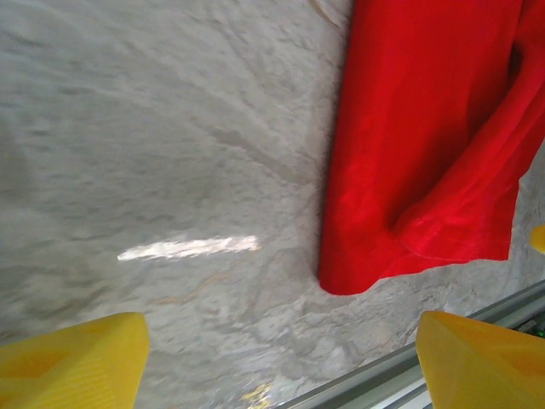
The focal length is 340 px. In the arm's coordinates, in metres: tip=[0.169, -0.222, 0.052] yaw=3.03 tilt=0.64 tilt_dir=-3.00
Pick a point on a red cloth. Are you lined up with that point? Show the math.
Red cloth: pixel (439, 132)
Going straight down, the gripper lands at: (217, 273)
Error right in the image ≈ 0.122 m
Error up in the image ≈ 0.047 m
Image right, in the arm's axes = (cos(yaw), sin(yaw)) = (cos(3.03), sin(3.03)) = (-0.994, 0.111)
Image up, in the arm's axes = (-sin(yaw), cos(yaw)) = (-0.111, -0.994)
Move = error right · image right + error up · image up = 0.122 · (-0.994, 0.111) + 0.047 · (-0.111, -0.994) = (-0.126, -0.033) m
Goal = tip + move = (0.169, -0.222) + (-0.126, -0.033) = (0.043, -0.255) m
Distance to move = √((-0.126)² + (-0.033)²) = 0.130 m
Lined up (within 0.02 m)? 0.130 ≥ 0.02, so no
